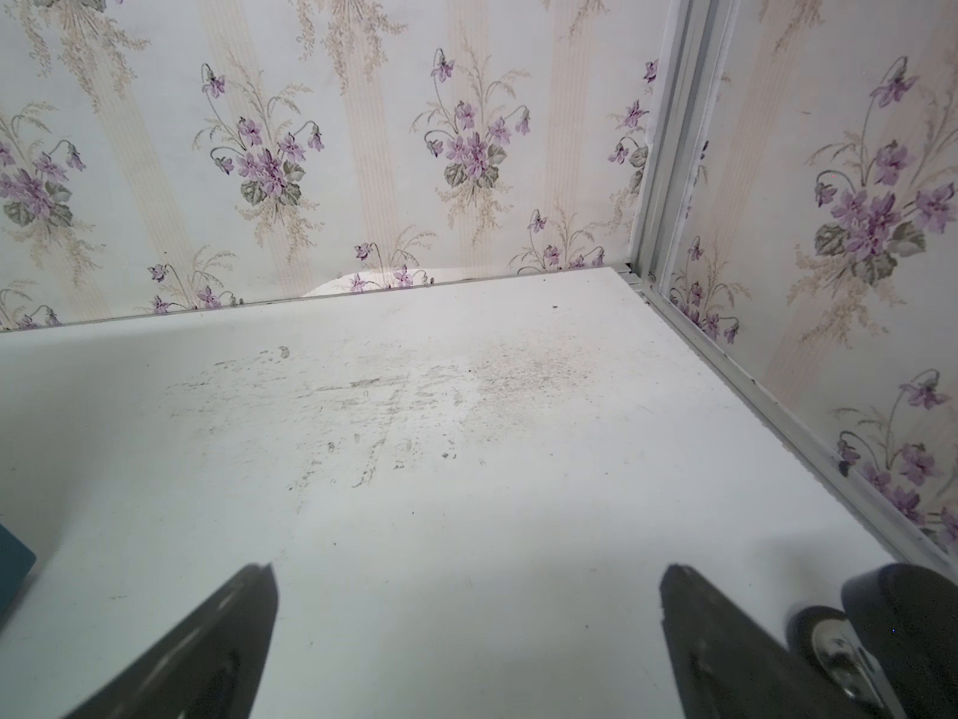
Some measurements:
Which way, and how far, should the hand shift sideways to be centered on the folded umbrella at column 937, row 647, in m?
From here, 0.148 metres right.

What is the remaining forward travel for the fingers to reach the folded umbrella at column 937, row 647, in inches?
Around 0.5 inches to go.

